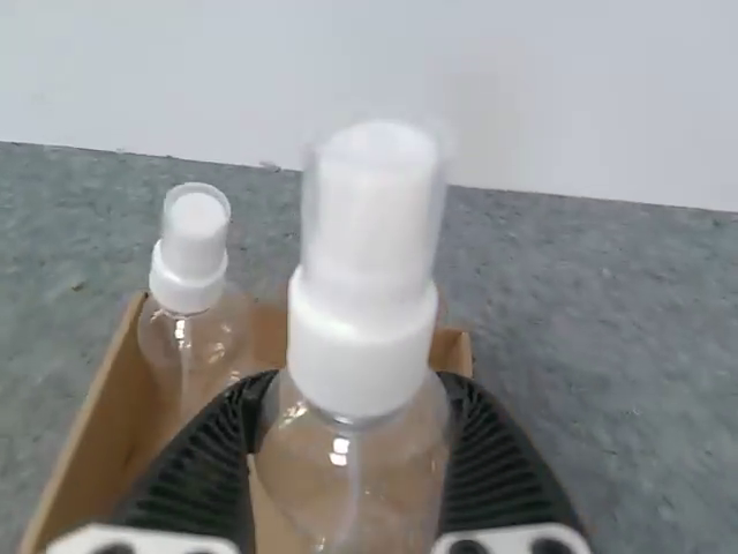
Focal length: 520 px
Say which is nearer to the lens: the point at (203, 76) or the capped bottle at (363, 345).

The capped bottle at (363, 345)

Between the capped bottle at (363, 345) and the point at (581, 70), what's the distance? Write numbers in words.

Fifteen inches

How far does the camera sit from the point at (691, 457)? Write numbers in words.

Thirteen inches

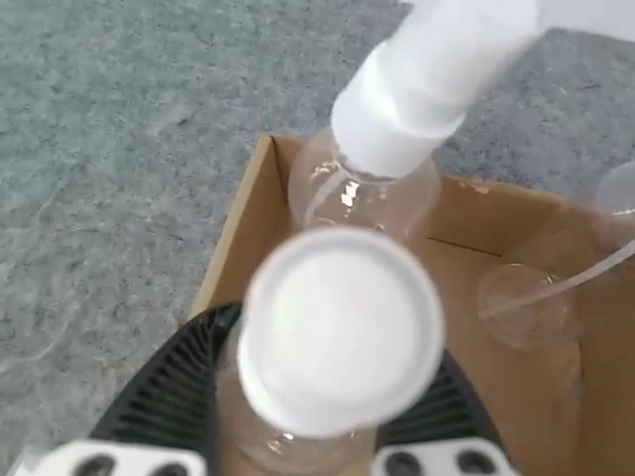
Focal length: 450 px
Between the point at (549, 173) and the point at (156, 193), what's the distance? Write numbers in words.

Nine inches

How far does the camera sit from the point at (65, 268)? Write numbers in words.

Nine inches

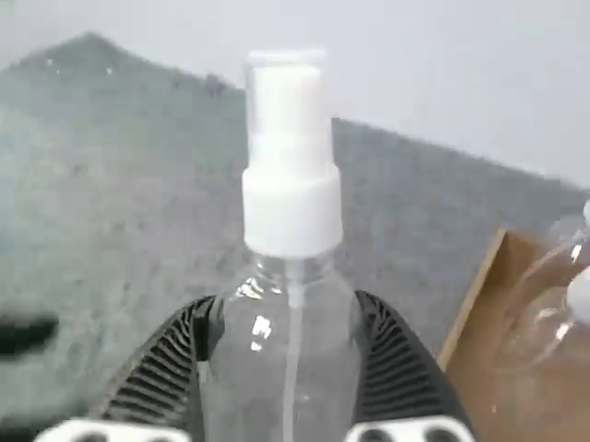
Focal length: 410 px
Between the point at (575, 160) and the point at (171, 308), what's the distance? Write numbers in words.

Sixteen inches

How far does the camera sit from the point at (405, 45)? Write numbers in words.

Seventeen inches

